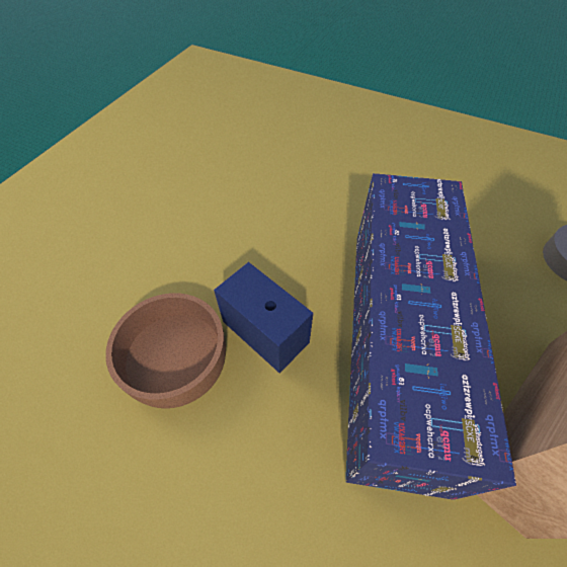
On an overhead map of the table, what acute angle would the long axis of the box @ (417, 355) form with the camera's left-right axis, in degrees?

82°.

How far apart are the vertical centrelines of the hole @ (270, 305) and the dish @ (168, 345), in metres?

0.082 m.

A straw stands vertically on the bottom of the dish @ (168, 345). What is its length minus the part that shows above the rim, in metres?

0.026 m.

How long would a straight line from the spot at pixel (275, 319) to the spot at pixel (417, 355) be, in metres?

0.098 m.

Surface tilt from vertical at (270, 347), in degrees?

0°.

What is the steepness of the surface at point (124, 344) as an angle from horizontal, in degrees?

85°.

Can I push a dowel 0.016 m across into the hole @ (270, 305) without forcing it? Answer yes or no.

No.

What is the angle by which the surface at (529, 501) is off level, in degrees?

90°.

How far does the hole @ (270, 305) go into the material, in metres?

0.010 m.

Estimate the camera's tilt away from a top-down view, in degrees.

34°.

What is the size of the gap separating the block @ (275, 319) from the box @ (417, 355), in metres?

0.035 m.

